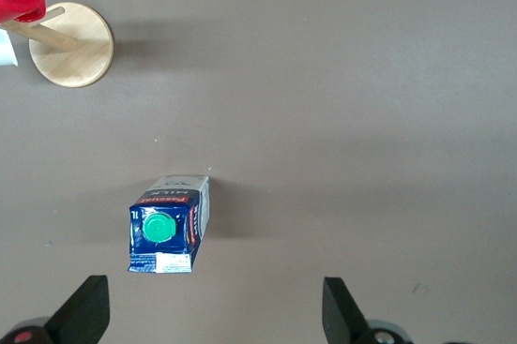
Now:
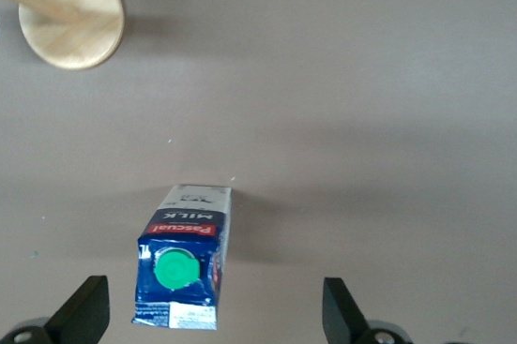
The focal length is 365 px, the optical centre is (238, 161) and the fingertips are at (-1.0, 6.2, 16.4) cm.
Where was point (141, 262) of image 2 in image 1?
[132, 223]
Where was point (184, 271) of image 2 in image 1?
[165, 228]
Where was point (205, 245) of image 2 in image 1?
[180, 209]
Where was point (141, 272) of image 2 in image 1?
[132, 230]
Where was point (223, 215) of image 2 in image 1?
[198, 192]
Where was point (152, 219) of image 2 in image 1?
[141, 197]
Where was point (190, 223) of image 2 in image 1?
[169, 196]
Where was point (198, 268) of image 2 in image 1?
[175, 226]
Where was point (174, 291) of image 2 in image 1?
[159, 245]
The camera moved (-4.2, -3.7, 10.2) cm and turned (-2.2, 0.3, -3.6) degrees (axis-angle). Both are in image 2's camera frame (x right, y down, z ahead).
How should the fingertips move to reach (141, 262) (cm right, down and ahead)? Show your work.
Same point in image 1: (132, 223)
Lens distortion: small
With the camera's turn undone = (132, 223) rotated by (2.2, -0.3, 3.6) degrees = (127, 202)
Parallax in y = 202 − 262 = -60 px
Pixels from centre = 202 − 161 = 41 px
Depth = (focal length × move down − pixels from centre × move ahead) ÷ parallax = (365 × (-3.7) − 41 × 10.2) ÷ (-60) = (-1350.5 − 418.2) ÷ (-60) = -1768.7 ÷ (-60) = 29.5 cm
Right of the camera = (x − centre x) × depth ÷ focal length = (141 − 238) × 29.5 ÷ 365 = -7.8 cm
Down from the camera = (y − centre y) × depth ÷ focal length = (262 − 161) × 29.5 ÷ 365 = 8.2 cm
From the fingertips = (right, down, depth) − fingertips = (-7.8, 8.2, 29.5) − (-1.0, 6.2, 16.4) = (-6.8, 2.0, 13.1) cm
Is that point where the fingertips would close? no
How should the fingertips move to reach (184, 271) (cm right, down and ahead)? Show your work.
Same point in image 1: (165, 228)
Lens distortion: small
With the camera's turn undone = (165, 228) rotated by (2.2, -0.3, 3.6) degrees = (160, 209)
Parallax in y = 209 − 271 = -62 px
Pixels from centre = 209 − 161 = 48 px
Depth = (focal length × move down − pixels from centre × move ahead) ÷ parallax = (365 × (-3.7) − 48 × 10.2) ÷ (-62) = (-1350.5 − 489.6) ÷ (-62) = -1840.1 ÷ (-62) = 29.7 cm
Right of the camera = (x − centre x) × depth ÷ focal length = (184 − 238) × 29.7 ÷ 365 = -4.4 cm
Down from the camera = (y − centre y) × depth ÷ focal length = (271 − 161) × 29.7 ÷ 365 = 9.0 cm
From the fingertips = (right, down, depth) − fingertips = (-4.4, 9.0, 29.7) − (-1.0, 6.2, 16.4) = (-3.4, 2.8, 13.3) cm
Is that point where the fingertips would close? no
